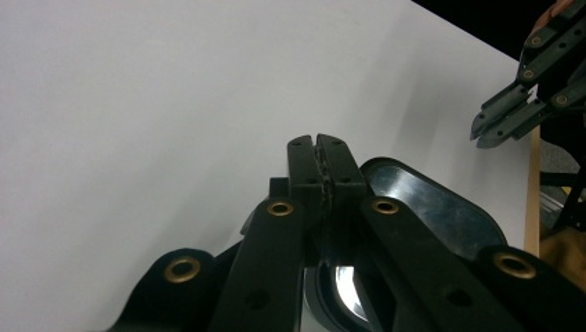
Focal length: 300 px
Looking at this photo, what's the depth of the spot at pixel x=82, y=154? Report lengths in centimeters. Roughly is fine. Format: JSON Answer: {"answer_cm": 19}
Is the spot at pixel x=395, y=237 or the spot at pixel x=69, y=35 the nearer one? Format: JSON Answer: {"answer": "spot at pixel x=395, y=237"}
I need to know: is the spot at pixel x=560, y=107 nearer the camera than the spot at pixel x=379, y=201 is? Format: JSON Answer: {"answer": false}
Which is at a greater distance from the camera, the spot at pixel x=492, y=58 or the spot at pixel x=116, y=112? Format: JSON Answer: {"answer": "spot at pixel x=492, y=58"}
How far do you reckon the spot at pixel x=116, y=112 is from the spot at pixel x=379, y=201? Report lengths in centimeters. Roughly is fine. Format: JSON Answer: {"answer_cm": 20}
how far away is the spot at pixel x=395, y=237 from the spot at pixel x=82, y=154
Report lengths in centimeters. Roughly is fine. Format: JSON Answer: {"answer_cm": 20}
